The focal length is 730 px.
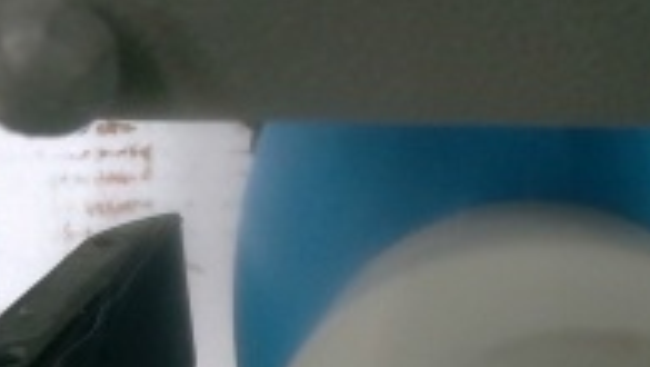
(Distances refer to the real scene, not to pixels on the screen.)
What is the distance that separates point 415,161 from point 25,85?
0.038 meters

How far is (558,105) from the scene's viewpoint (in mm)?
52

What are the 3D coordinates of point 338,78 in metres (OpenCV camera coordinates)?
(0.001, -0.008, 0.053)

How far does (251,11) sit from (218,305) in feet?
0.901

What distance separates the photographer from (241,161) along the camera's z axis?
0.307 m

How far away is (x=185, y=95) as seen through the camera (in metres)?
0.055

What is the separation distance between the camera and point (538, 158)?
0.234ft

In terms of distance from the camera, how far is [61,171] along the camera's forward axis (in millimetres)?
318

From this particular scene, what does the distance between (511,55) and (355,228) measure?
0.105ft

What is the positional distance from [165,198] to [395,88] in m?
0.270

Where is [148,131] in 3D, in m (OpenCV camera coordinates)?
(-0.073, -0.021, 0.311)

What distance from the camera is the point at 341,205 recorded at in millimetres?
79

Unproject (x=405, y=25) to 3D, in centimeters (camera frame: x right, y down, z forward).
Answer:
(0.6, -1.1, 5.0)

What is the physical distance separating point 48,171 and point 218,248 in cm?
7.9

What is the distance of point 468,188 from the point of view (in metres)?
0.073

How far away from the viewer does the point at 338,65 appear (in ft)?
0.172

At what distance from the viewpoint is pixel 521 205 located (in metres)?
0.071
